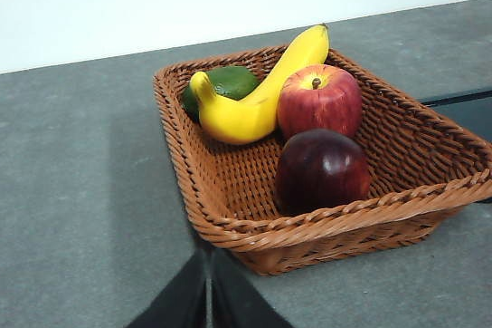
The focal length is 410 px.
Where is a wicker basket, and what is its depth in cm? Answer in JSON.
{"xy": [347, 225], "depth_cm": 21.6}
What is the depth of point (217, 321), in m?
0.110
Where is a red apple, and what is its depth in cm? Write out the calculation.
Pixel: (319, 101)
Endpoints: (279, 102), (362, 100)
Apparent span = √((362 - 279)² + (102 - 100)²) = 83 px
Real span ≈ 6.6 cm
Distance from the camera = focal length × real span / apparent span = 410 × 6.6 / 83 = 32.6 cm
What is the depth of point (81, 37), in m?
0.681
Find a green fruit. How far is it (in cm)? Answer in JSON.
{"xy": [225, 83], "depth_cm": 40.6}
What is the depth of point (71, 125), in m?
0.491
